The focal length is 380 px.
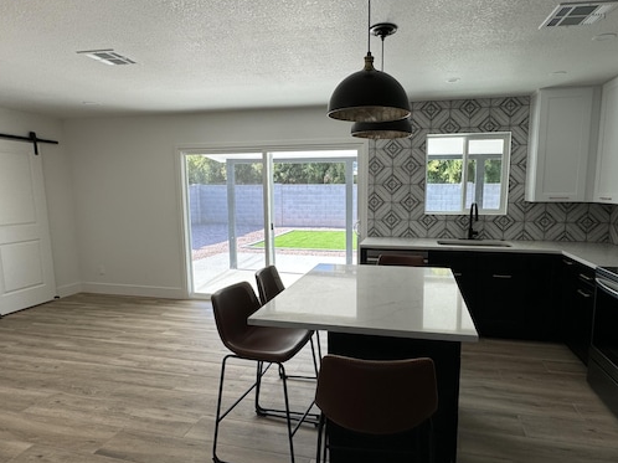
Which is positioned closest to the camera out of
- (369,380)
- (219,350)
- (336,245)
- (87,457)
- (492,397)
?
(369,380)

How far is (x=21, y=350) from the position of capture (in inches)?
147

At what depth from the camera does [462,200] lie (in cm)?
427

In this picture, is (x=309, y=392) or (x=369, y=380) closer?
(x=369, y=380)

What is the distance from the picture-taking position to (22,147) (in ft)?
16.6

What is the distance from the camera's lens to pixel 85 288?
19.1 feet

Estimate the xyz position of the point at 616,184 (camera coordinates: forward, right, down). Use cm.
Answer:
(313, 270, -41)

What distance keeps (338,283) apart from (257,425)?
106 cm

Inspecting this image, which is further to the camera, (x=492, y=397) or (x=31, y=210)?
(x=31, y=210)

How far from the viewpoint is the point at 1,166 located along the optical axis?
15.9 feet

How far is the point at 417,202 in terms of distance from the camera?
4.36m

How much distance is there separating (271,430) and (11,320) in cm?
392

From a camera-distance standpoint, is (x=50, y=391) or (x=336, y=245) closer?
(x=50, y=391)

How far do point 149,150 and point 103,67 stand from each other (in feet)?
7.10

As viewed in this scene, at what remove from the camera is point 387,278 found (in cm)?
242

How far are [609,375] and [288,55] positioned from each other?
318 centimetres

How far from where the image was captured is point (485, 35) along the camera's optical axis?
7.86ft

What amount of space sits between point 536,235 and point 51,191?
627 centimetres

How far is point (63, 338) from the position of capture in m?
4.02

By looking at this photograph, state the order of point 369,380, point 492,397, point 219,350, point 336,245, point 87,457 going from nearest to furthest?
point 369,380 → point 87,457 → point 492,397 → point 219,350 → point 336,245

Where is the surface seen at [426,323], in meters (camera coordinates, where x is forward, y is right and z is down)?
(1.56, 0.50, 0.39)

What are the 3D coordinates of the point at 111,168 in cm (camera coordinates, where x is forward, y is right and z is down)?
(547, -274, -88)

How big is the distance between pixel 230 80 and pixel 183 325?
104 inches
